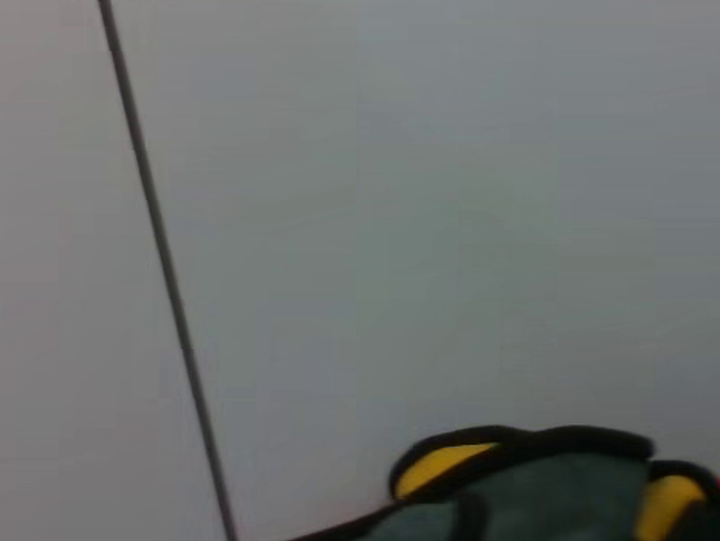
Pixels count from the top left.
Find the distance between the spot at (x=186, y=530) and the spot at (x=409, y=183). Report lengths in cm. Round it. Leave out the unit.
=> 16
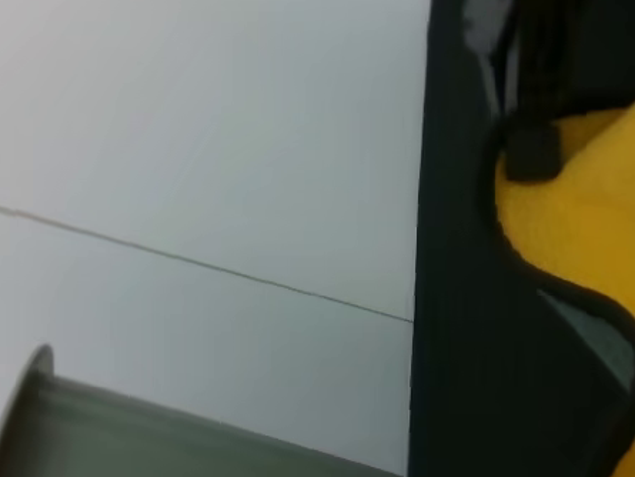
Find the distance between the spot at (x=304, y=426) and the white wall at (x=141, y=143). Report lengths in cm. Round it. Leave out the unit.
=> 24
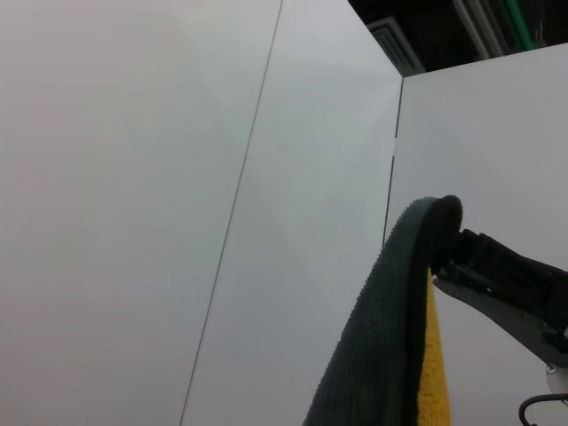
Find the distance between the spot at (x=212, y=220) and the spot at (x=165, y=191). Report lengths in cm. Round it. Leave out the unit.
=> 8
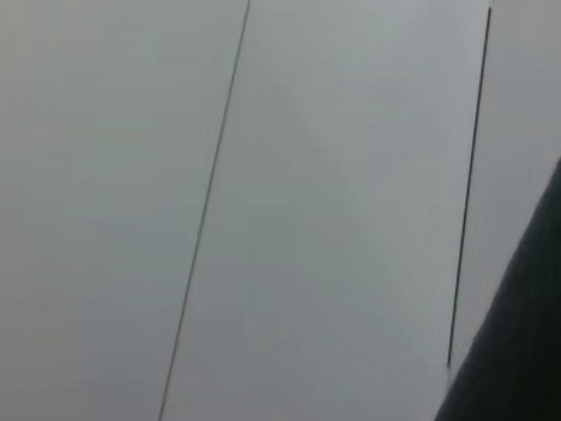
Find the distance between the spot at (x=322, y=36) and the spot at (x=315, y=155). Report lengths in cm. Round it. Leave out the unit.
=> 12
